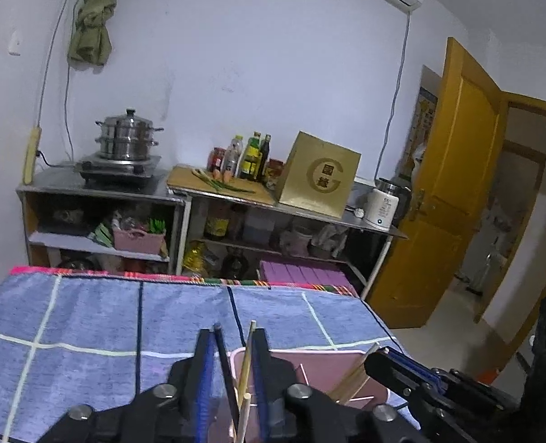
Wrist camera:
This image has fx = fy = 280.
Of the two, the yellow door located at (x=460, y=175) and the blue checked cloth located at (x=93, y=311), which is closest to the camera?
(A) the yellow door
(B) the blue checked cloth
=> B
Please report the distance between the lens and pixel (x=400, y=200).
(A) 5.91 meters
(B) 3.57 meters
(C) 1.30 meters
(D) 2.16 meters
=> C
What's the distance from my viewpoint to pixel (x=17, y=153)?
(A) 1.39 meters
(B) 0.71 meters
(C) 0.37 meters
(D) 2.70 meters
=> B
What's nearer the camera in this picture, pixel (x=275, y=139) or pixel (x=144, y=158)?
(A) pixel (x=144, y=158)
(B) pixel (x=275, y=139)
=> A
What is the Euclidean distance between the yellow door located at (x=460, y=175) and the blue checked cloth located at (x=93, y=311)?
(A) 1.87 meters
(B) 8.67 meters
(C) 18.67 meters
(D) 4.03 meters
=> A
What's the depth of pixel (x=358, y=231) in this frame?
(A) 1.01 meters
(B) 0.35 meters
(C) 1.71 meters
(D) 0.59 meters
=> C
What's the distance from my viewpoint to pixel (x=181, y=127)?
(A) 0.84 meters
(B) 1.36 meters
=> B
